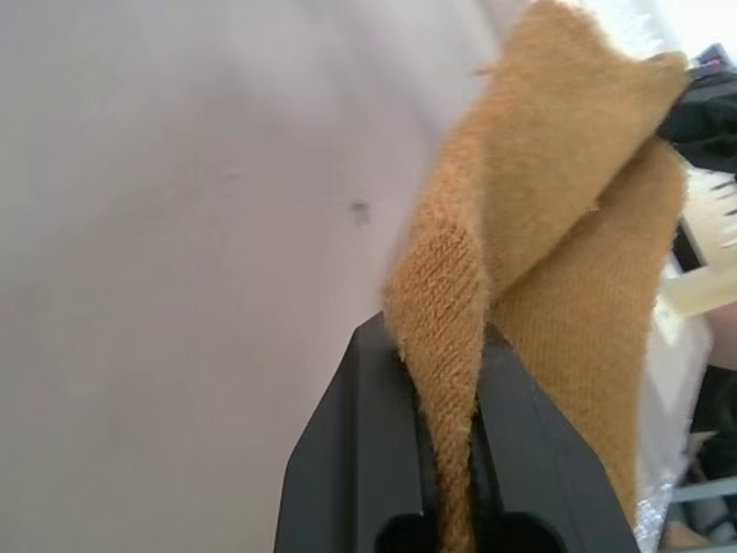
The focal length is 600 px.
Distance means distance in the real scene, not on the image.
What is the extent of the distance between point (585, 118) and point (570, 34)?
0.67 inches

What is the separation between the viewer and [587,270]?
122 mm

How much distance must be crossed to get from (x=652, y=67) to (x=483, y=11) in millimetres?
294

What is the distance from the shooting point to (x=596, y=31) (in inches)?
4.98

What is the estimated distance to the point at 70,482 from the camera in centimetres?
9.1

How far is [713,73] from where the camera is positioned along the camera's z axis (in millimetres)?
192

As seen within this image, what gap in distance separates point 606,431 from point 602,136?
0.206ft

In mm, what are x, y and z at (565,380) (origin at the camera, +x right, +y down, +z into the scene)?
(34, 18, 105)

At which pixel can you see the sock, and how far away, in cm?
(559, 154), 11.4 cm

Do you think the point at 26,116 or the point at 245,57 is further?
the point at 245,57

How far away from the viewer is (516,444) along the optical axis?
6.2 cm

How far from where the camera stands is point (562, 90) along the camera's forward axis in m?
0.117

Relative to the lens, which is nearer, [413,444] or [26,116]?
[413,444]

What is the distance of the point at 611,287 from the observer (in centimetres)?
12.1

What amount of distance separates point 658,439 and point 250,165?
291 millimetres

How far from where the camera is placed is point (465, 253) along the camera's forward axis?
0.071m

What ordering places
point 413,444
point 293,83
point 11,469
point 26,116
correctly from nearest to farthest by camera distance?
point 413,444, point 11,469, point 26,116, point 293,83

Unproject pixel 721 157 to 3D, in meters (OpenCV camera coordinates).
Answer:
(0.114, -0.039, 0.194)
